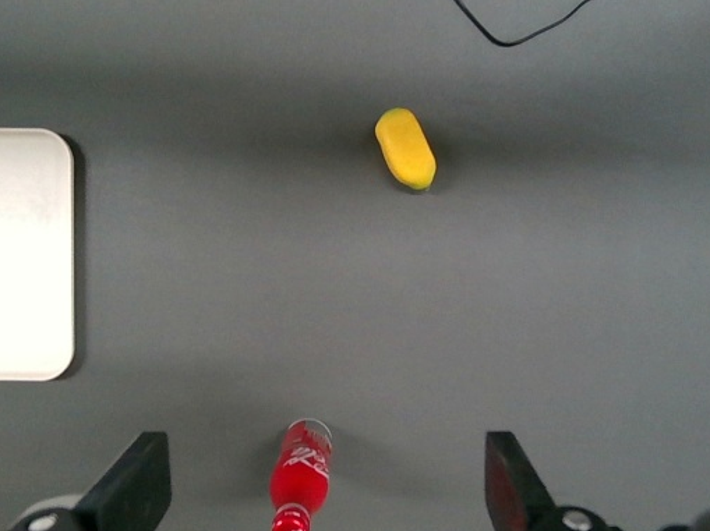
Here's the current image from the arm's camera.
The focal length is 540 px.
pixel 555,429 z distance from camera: 59.4 cm
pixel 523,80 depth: 58.0 cm
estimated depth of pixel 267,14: 57.1 cm
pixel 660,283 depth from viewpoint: 59.1 cm
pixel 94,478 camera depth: 58.6 cm
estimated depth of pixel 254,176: 57.7 cm
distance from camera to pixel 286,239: 58.0 cm
